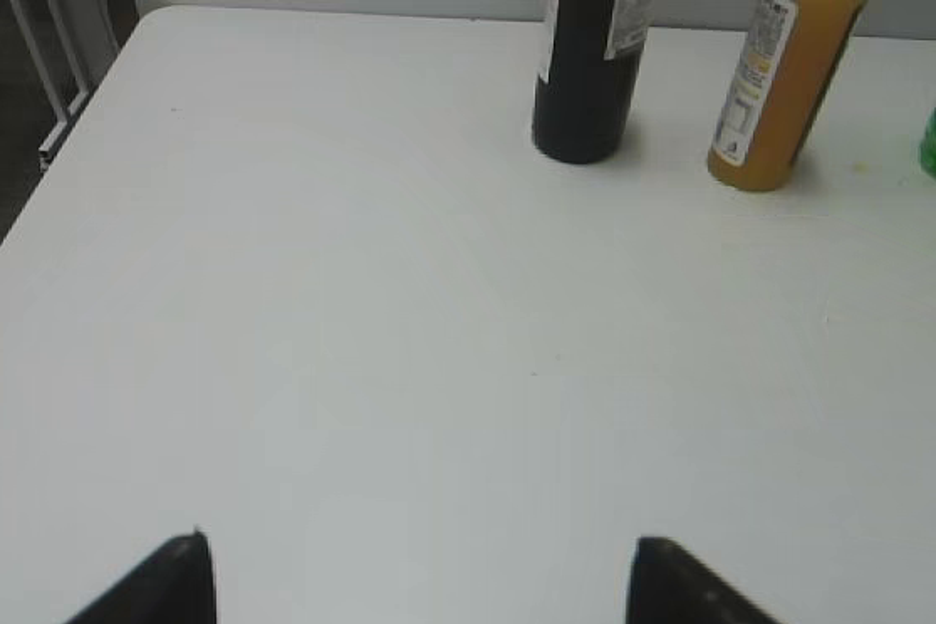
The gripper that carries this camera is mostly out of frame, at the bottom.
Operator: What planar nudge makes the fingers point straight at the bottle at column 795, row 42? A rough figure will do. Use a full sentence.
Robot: In the wrist camera view, aligning the jaws with the bottle at column 795, row 42 takes a move of 20 cm right and 8 cm up.
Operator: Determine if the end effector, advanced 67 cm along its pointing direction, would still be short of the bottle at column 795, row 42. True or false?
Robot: False.
